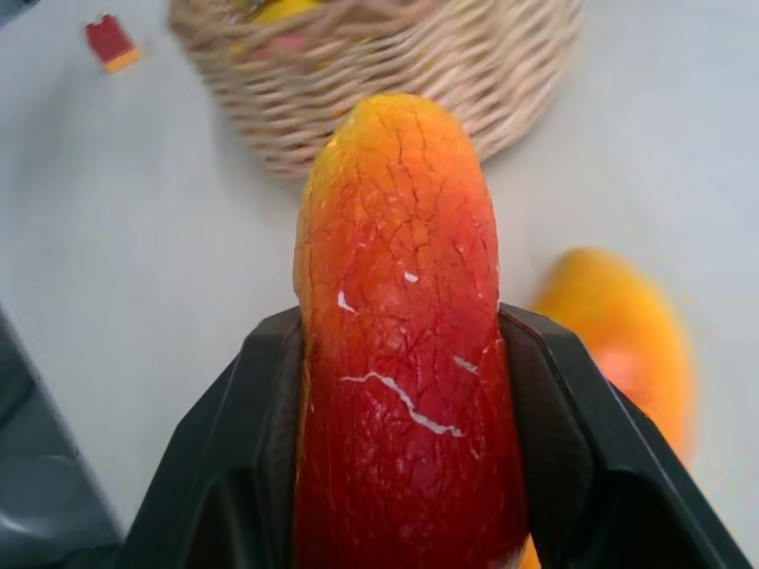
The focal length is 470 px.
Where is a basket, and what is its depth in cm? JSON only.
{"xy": [486, 58], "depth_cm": 19.0}
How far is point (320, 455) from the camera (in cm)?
6.8
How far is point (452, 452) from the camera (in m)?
0.065
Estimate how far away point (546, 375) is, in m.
0.065
